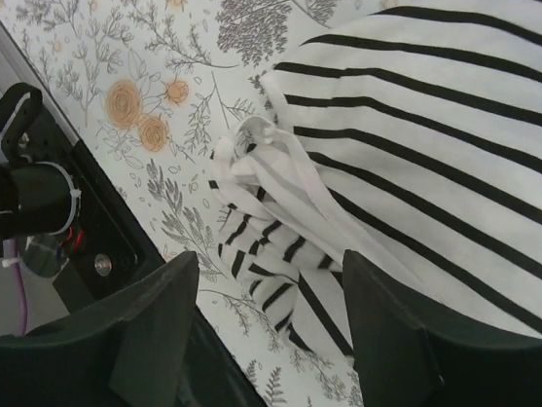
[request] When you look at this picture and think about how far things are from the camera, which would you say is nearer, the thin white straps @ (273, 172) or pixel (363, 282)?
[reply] pixel (363, 282)
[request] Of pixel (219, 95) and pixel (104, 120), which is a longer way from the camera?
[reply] pixel (104, 120)
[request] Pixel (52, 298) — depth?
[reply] 37.5 cm
